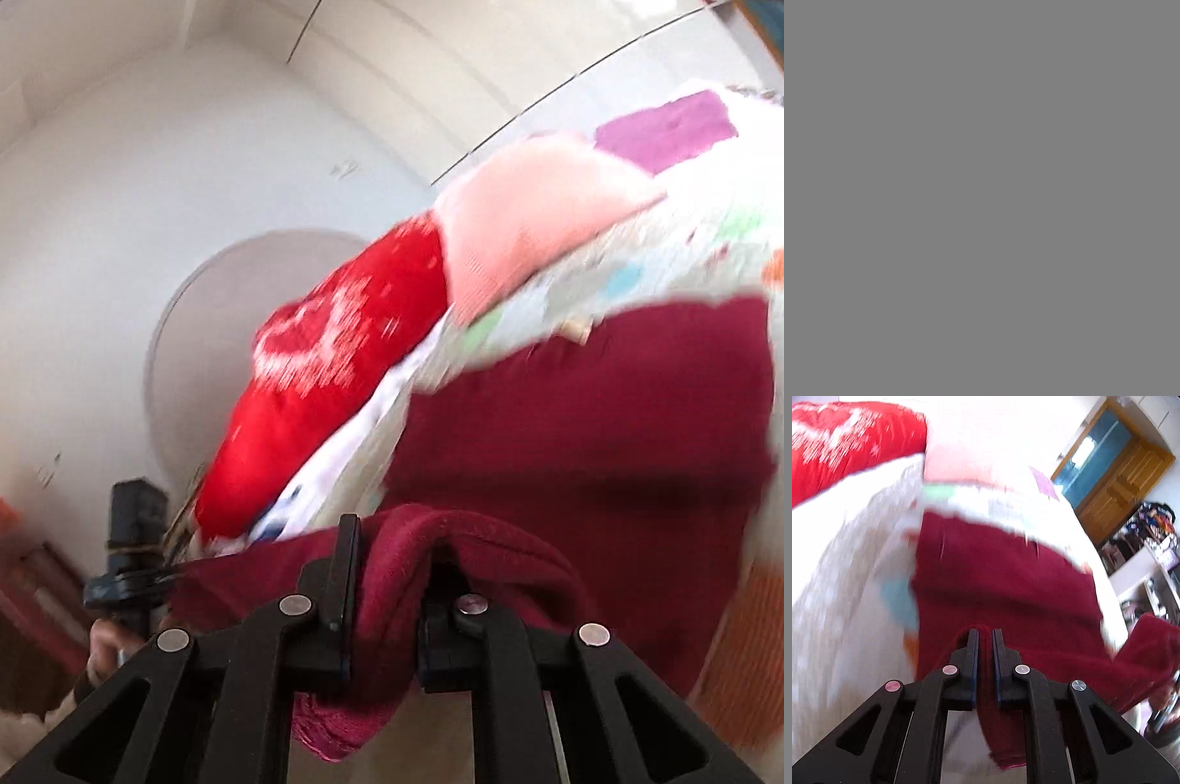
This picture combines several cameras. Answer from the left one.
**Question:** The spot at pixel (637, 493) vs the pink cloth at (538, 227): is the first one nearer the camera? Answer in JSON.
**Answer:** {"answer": true}

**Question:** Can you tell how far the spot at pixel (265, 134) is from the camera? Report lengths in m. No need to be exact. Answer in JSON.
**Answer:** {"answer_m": 1.81}

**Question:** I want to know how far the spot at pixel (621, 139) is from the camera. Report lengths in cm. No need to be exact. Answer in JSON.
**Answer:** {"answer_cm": 60}

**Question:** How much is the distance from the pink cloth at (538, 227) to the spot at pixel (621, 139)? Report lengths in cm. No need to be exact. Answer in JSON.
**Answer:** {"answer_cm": 39}

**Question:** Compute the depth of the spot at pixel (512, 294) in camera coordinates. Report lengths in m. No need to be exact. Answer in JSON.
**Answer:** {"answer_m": 0.58}

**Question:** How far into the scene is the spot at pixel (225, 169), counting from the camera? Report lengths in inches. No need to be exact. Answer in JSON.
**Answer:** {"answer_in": 67}

